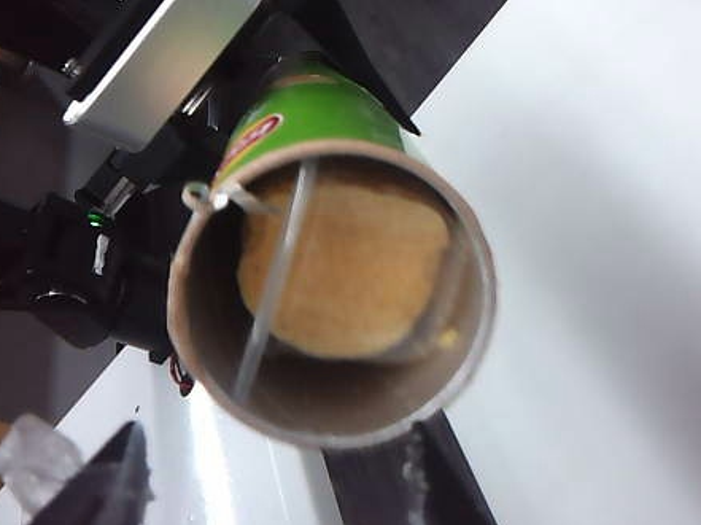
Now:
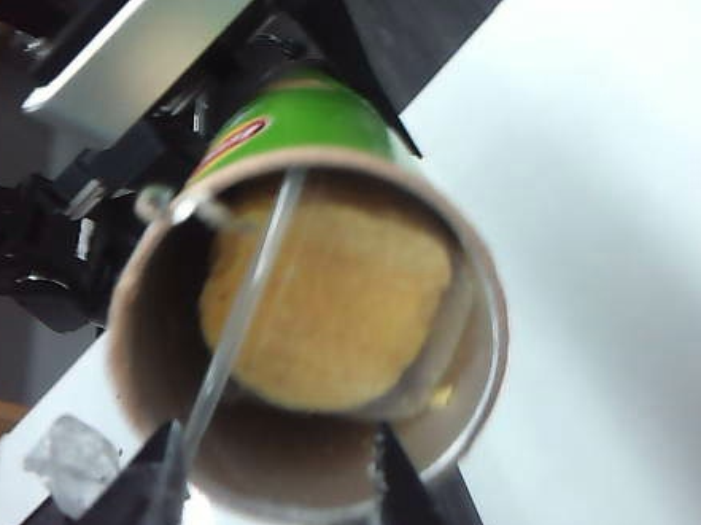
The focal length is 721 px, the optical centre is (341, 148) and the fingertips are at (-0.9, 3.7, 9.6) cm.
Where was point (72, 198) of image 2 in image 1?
[106, 195]
